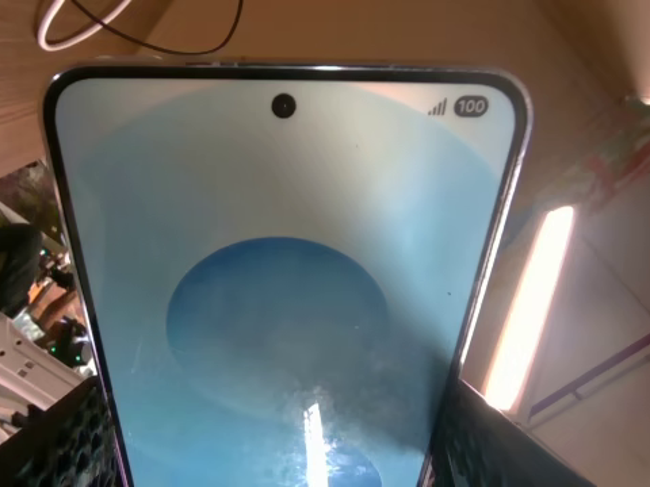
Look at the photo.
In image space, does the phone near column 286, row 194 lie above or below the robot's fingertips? Above.
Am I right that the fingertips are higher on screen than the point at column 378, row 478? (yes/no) Yes.
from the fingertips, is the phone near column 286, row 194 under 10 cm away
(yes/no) Yes.
